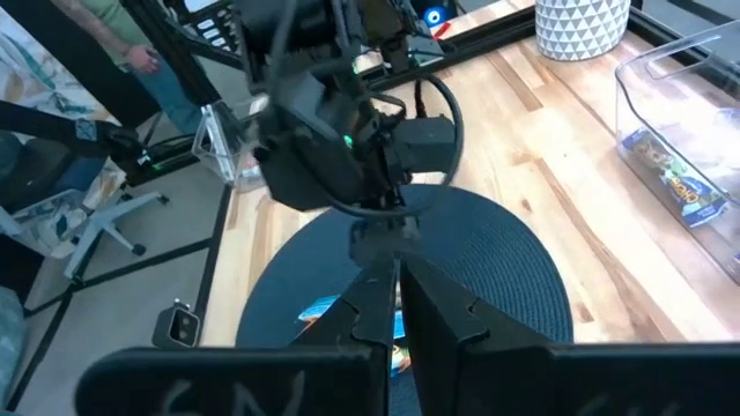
The depth of the spot at pixel 537,71 is 61 centimetres.
In this image, the depth of the spot at pixel 64,243 is roughly 233 centimetres.
Along the camera's viewing axis, the spot at pixel 737,102 is 45 centimetres out.
The spot at pixel 103,244 sits 226 centimetres from the camera.
From the viewpoint of this photo, the spot at pixel 319,47 is 24 centimetres away.
The vector from the spot at pixel 64,243 to the spot at pixel 737,102 has a length of 303 centimetres.
Comparing the spot at pixel 192,23 with the spot at pixel 71,217, the nearer to the camera is the spot at pixel 192,23.
